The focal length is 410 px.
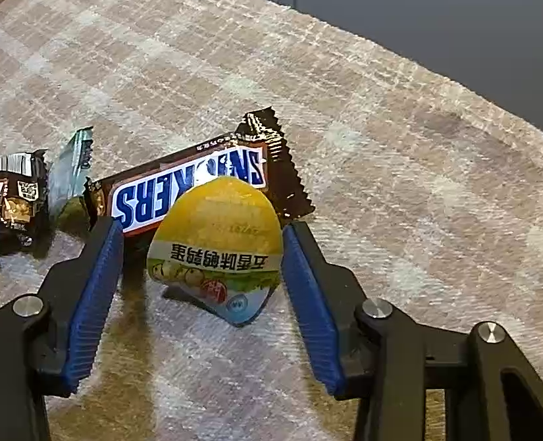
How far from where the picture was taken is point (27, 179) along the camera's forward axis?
5.29 inches

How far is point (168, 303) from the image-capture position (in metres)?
0.13

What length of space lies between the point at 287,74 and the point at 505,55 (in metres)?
0.52

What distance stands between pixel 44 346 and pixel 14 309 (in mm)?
11

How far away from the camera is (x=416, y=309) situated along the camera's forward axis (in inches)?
5.31

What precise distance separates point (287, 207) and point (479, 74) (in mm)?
581

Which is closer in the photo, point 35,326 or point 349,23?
point 35,326

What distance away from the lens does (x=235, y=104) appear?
16.2cm

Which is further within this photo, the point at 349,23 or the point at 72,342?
the point at 349,23

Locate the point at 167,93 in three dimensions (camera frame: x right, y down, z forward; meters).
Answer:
(-0.044, -0.054, 0.164)

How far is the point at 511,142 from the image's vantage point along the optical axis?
0.514 ft

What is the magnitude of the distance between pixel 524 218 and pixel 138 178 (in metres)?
0.15

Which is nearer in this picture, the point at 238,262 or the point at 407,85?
the point at 238,262

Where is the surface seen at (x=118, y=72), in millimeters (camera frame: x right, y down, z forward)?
(-70, -67, 167)

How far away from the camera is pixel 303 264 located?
0.338 ft

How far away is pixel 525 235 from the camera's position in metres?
0.14

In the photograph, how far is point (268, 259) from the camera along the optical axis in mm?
125

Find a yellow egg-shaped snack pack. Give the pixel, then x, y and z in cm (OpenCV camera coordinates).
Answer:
[218, 238], at (-1.5, 0.5, 11.8)
